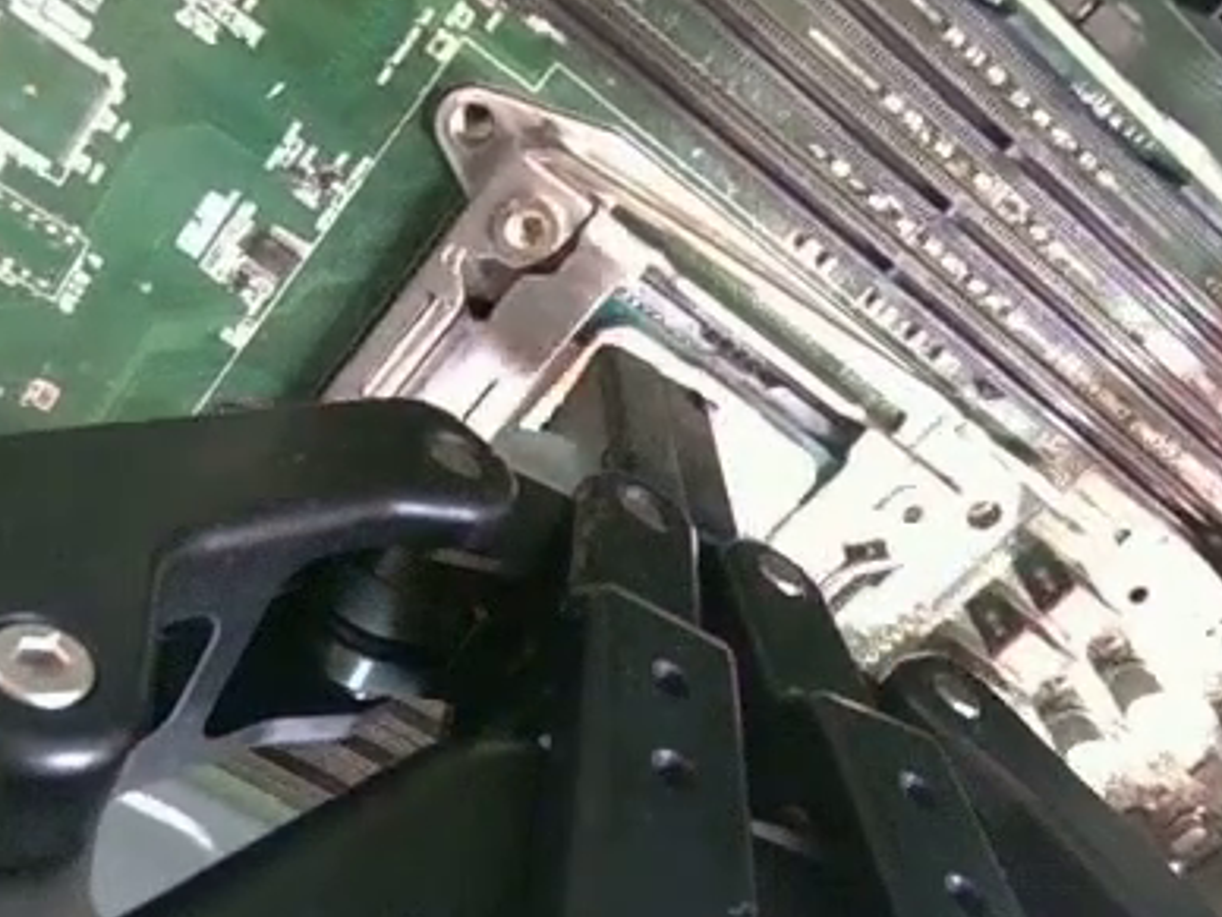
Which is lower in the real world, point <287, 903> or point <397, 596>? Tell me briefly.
It's point <397, 596>.
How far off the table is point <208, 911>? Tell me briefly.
Its height is 4.3in.
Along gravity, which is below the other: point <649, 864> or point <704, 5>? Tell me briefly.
Point <704, 5> is lower.
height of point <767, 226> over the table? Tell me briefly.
Its height is 0.0in.
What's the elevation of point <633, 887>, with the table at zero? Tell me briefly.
Its height is 4.2in.
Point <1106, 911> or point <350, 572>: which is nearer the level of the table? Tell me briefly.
Point <350, 572> is lower.
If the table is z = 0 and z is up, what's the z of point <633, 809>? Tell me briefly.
Its height is 3.9in.
